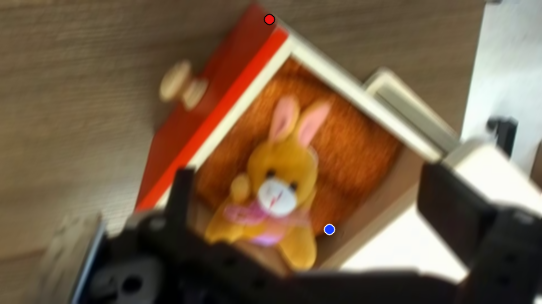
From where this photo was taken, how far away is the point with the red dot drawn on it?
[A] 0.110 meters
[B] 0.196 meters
[B] 0.196 meters
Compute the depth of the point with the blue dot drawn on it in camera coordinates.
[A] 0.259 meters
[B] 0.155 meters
[A] 0.259 meters
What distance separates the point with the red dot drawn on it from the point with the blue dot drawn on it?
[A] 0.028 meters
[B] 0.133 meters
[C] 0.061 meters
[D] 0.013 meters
[B] 0.133 meters
